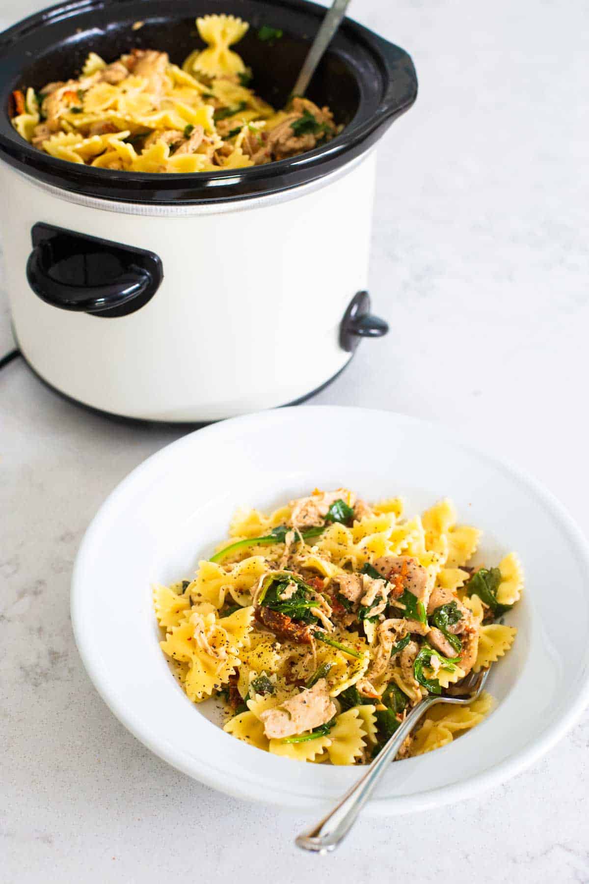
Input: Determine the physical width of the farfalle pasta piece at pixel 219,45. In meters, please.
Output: That'd be about 0.030 meters.
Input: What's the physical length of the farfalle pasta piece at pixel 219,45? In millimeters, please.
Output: Somewhere around 43 millimeters.
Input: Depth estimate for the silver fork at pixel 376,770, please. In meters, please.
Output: It's about 0.698 meters away.
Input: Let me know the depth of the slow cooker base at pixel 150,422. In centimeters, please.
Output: 93.2 centimeters.
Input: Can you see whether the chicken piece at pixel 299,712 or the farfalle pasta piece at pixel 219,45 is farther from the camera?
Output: The farfalle pasta piece, I'd say.
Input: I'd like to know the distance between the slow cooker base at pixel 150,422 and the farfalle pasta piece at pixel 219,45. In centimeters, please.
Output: Straight line: 28.0 centimeters.
